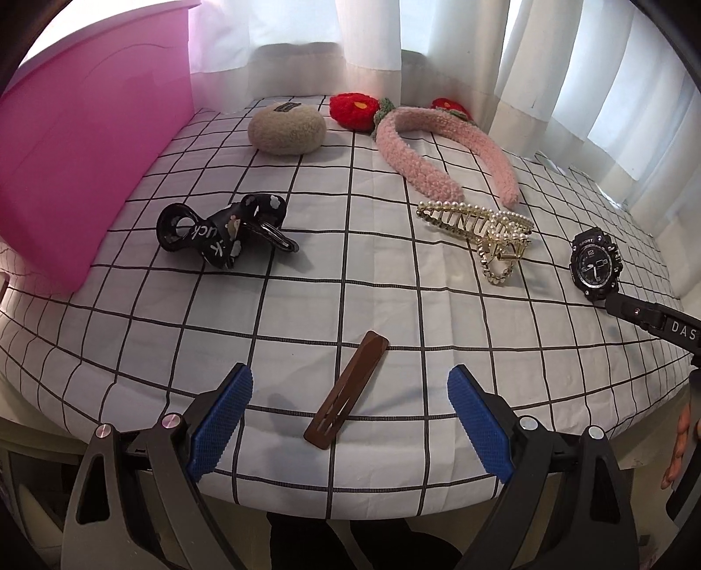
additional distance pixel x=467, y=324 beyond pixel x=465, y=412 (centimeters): 6
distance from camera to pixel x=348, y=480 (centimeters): 11
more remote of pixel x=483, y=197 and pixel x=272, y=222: pixel x=483, y=197
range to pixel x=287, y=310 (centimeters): 15
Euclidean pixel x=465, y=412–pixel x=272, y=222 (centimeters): 15
